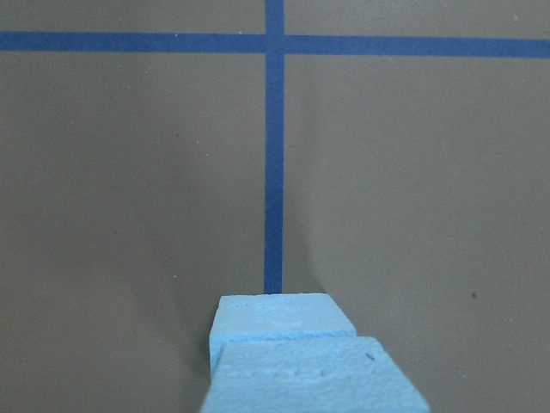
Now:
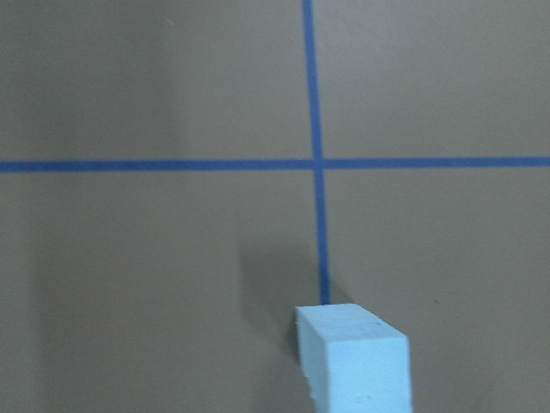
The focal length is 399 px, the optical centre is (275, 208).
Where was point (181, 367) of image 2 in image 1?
out of view
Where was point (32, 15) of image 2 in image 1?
out of view
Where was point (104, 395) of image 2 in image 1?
out of view
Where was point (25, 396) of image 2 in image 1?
out of view
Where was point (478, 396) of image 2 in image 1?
out of view
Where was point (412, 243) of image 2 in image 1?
[480, 238]
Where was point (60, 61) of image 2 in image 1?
out of view
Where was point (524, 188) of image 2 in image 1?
out of view
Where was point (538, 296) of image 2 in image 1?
out of view
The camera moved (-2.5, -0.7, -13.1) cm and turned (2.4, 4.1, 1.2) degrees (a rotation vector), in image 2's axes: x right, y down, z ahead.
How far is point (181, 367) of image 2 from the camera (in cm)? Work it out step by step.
In image 1: out of view, so can't triangulate
Depth by eye: about 34.0 cm
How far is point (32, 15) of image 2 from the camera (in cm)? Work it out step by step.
In image 1: out of view, so can't triangulate
Depth by eye: about 32.2 cm
